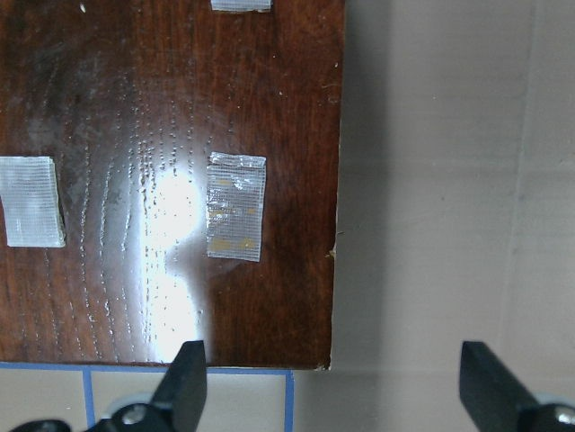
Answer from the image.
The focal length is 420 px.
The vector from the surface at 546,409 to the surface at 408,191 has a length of 13.7 inches.
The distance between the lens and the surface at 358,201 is 17.3 inches.
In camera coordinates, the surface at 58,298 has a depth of 9.7 inches.
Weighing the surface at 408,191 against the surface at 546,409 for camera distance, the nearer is the surface at 546,409.
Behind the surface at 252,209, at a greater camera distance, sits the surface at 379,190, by 7.9 inches.
